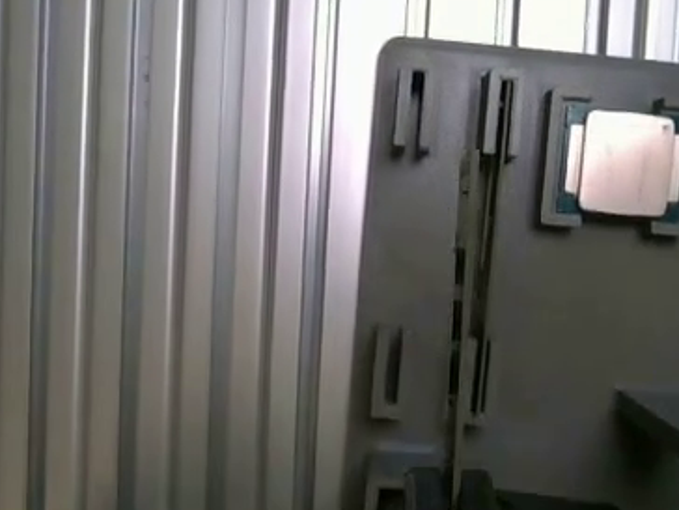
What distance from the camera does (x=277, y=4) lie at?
0.326 meters

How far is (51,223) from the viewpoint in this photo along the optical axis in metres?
0.330

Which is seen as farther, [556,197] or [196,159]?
[196,159]

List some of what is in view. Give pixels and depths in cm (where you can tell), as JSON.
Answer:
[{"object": "grey fixture tray", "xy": [575, 346], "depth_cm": 31.4}, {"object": "ram", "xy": [474, 269]}]

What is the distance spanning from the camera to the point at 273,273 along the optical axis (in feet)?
1.071

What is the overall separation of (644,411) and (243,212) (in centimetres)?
18.8

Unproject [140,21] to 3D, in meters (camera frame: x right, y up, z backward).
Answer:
(-0.086, 0.102, -0.329)

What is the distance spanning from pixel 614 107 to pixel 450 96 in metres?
0.071

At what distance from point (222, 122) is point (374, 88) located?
0.068 m

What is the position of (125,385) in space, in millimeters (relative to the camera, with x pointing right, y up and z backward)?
(-94, -58, -329)

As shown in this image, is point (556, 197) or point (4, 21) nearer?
point (556, 197)

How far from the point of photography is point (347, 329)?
32.3 cm

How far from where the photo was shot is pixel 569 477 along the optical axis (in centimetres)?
31.4

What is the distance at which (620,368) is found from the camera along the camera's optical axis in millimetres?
313

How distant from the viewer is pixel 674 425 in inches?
10.05

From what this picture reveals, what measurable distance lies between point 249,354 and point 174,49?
0.449 ft

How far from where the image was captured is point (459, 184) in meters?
0.314
